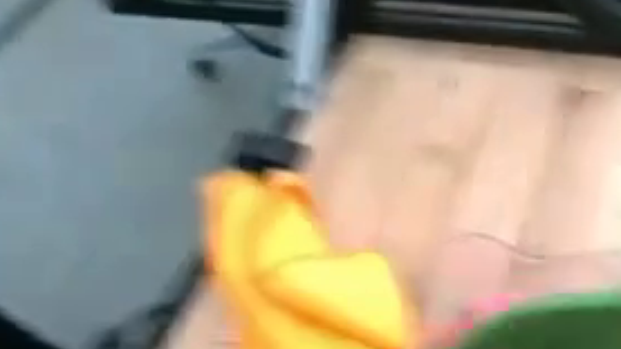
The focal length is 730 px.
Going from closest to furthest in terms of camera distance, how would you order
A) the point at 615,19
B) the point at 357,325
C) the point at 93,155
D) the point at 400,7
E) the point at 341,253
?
1. the point at 357,325
2. the point at 341,253
3. the point at 615,19
4. the point at 400,7
5. the point at 93,155

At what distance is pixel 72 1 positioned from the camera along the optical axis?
262.1cm

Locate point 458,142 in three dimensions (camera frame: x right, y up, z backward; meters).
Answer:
(0.113, 0.023, -0.552)

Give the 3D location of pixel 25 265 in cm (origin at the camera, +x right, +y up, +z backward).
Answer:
(-66.9, -22.0, -174.8)

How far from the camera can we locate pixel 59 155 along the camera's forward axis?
2026 mm

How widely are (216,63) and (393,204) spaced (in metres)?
1.71

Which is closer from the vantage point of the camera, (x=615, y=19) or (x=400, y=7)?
(x=615, y=19)

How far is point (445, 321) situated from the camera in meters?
0.44

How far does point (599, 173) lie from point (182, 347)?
0.31m

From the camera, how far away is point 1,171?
6.641 feet

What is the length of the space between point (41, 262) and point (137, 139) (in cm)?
43.2

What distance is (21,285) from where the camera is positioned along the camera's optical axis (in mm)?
1703

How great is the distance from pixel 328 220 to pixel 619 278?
0.662ft

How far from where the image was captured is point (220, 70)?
84.10 inches

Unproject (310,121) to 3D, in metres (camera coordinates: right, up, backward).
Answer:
(0.002, 0.041, -0.605)

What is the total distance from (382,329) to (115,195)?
5.044 ft

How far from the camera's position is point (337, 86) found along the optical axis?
24.88 inches

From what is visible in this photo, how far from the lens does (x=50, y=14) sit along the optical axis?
2589mm

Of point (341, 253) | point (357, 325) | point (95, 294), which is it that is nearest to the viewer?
point (357, 325)

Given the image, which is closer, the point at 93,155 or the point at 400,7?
the point at 400,7

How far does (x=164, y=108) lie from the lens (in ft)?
6.80

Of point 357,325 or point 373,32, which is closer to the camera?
point 357,325

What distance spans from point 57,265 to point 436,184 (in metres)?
1.40
